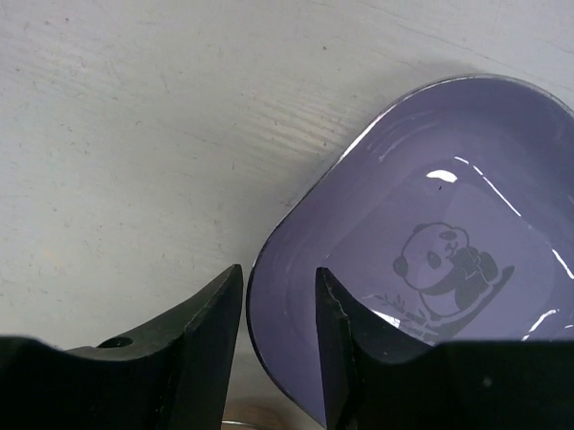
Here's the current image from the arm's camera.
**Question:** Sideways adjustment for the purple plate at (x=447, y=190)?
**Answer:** Right: 7 centimetres

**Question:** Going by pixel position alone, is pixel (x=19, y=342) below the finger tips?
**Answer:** Yes

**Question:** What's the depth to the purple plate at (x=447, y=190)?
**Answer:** About 16 centimetres

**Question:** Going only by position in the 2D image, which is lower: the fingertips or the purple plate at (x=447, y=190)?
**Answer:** The fingertips

